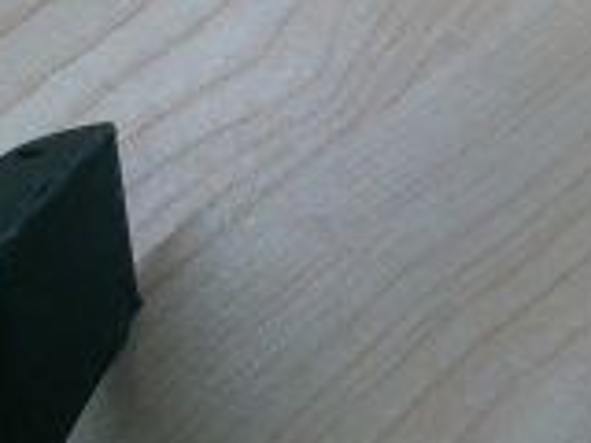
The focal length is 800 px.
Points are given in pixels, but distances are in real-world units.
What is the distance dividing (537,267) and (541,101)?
0.026m

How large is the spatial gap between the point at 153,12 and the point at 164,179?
1.13 inches

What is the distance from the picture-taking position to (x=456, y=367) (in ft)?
0.334

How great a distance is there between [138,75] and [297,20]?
1.00 inches

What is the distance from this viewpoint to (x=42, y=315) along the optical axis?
0.080 meters

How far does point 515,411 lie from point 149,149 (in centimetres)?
6.2

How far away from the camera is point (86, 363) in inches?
3.48

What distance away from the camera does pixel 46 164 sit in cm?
8.8

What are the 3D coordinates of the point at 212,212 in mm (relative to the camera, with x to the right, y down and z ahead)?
(-11, -1, 114)

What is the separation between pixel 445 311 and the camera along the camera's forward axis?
105 mm

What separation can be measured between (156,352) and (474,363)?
41 mm

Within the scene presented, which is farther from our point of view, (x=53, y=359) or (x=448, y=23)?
(x=448, y=23)

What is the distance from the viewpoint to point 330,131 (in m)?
0.116

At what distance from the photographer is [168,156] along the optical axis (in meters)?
0.117

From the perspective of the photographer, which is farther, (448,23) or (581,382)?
(448,23)

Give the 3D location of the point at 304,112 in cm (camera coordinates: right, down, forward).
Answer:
(0.2, -1.6, 11.8)

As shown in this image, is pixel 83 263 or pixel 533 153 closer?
pixel 83 263

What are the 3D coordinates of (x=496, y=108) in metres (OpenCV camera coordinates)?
(0.030, -0.017, 0.115)

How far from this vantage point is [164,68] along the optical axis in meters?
0.123

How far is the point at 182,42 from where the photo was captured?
0.125 metres

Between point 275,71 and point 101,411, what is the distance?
53mm
